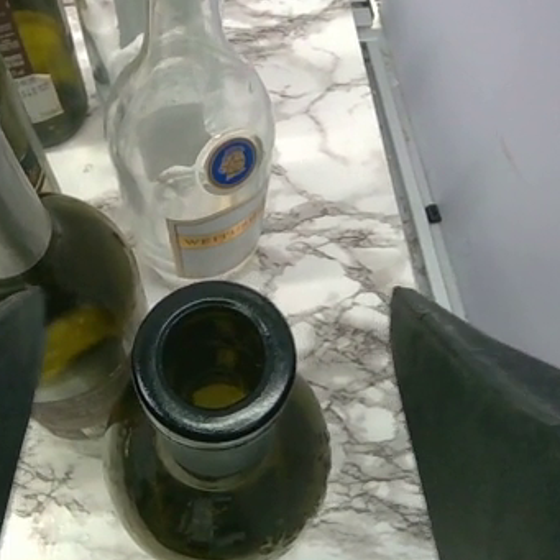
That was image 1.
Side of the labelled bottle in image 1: left.
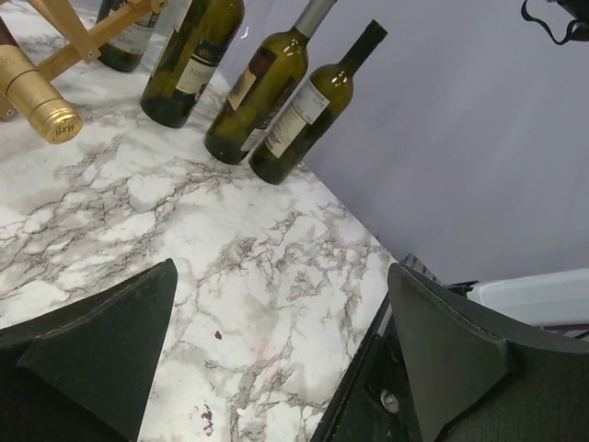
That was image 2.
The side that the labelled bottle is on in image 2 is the left.
